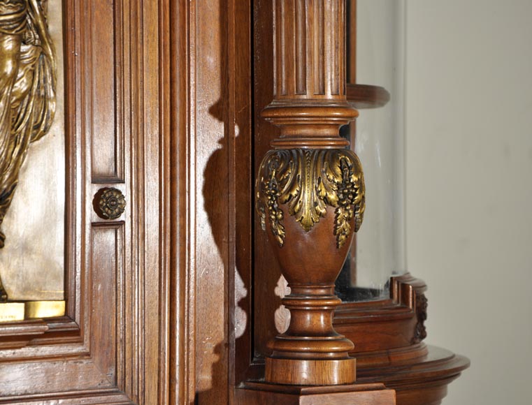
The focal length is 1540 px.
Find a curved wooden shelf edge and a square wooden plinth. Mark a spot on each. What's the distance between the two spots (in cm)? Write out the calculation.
Curved wooden shelf edge: pixel (366, 96), depth ≈ 165.1 cm
Square wooden plinth: pixel (313, 394), depth ≈ 140.5 cm
Gap across the image ≈ 29.6 cm
Depth gap = 165.1 - 140.5 = 24.6 cm
Total distance = sqrt(gap across the image^2 + depth gap^2) = sqrt(29.6^2 + 24.6^2) = 38.5 cm
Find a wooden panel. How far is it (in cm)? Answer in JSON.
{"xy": [107, 294], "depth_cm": 148.2}
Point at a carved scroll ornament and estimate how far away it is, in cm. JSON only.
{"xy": [310, 189], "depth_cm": 143.3}
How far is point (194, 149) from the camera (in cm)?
150.7
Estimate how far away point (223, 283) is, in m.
1.516
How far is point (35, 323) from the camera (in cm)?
144.4
